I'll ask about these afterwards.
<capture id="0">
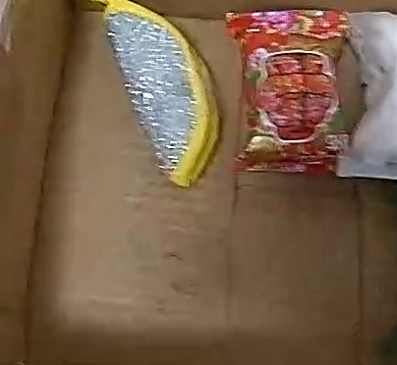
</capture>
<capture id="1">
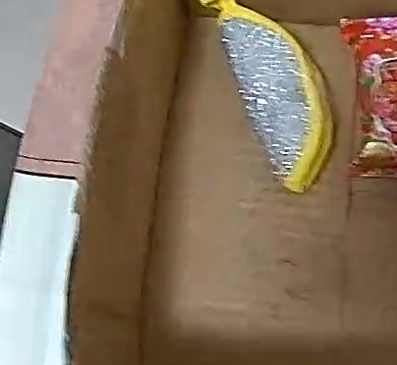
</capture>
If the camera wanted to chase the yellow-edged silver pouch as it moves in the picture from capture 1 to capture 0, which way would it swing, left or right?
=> left
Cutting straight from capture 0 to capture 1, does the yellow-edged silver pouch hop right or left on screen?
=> right
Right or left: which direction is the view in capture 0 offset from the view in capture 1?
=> right
